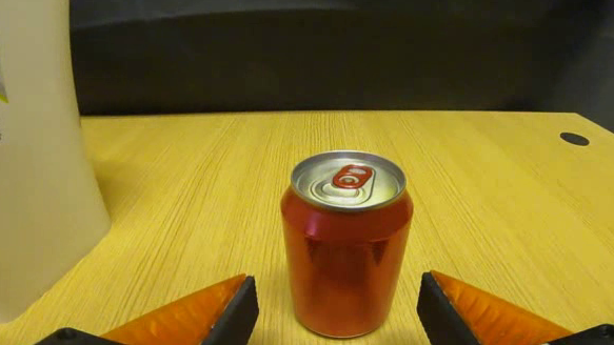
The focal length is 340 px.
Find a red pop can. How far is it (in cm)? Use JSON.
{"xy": [347, 247], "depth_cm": 13.7}
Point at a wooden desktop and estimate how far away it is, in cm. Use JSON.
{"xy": [515, 222], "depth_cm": 28.9}
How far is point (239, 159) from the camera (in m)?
0.39
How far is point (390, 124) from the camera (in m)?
0.50
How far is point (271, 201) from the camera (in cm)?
32.0
